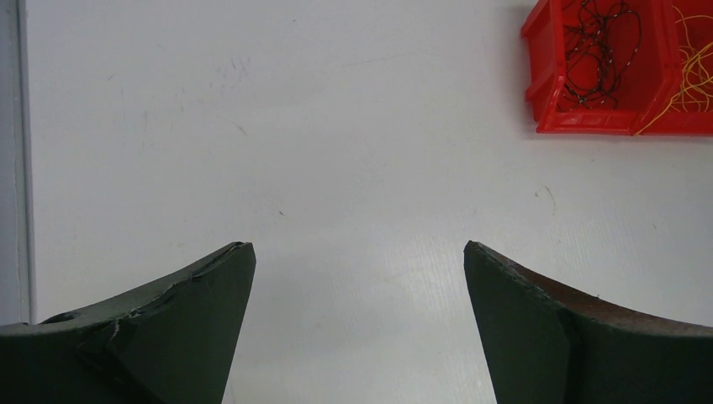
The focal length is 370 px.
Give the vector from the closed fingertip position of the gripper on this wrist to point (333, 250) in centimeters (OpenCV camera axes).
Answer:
(-3.1, 3.3, 27.7)

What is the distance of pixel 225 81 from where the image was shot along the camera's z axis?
469 millimetres

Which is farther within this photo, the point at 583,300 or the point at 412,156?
the point at 412,156

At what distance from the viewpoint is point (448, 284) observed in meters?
0.418

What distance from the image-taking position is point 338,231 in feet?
1.414

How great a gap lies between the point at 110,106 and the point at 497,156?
49.5 centimetres

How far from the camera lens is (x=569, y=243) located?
1.396 feet

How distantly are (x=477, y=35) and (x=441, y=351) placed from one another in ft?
1.303

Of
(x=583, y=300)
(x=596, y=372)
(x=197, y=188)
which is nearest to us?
(x=596, y=372)

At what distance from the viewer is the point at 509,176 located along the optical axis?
0.441 m

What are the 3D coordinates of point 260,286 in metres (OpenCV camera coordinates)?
(-0.117, 0.092, 0.420)

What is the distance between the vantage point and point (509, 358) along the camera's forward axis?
0.341 ft

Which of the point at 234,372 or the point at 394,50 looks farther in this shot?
the point at 394,50

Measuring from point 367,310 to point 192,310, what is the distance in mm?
333

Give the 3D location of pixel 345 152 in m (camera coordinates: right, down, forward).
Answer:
(-0.019, -0.065, 0.449)

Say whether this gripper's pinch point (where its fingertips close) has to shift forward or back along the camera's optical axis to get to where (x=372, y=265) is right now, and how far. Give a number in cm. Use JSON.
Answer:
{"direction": "forward", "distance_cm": 27.3}

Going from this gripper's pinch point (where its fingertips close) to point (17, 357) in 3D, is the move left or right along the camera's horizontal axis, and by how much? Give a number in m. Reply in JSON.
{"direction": "left", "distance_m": 0.045}

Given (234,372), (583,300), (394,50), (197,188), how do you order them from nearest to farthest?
(583,300), (234,372), (197,188), (394,50)

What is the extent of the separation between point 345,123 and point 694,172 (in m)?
0.431

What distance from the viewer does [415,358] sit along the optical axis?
1.321ft

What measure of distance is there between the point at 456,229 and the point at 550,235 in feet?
0.365

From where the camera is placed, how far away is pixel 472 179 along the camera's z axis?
441 mm

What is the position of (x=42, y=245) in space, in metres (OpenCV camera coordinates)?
(-0.384, 0.047, 0.434)

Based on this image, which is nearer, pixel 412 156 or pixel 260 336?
pixel 260 336

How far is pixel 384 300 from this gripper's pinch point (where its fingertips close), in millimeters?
281

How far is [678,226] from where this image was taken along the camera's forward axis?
0.428m

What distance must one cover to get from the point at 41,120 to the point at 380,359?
20.43 inches
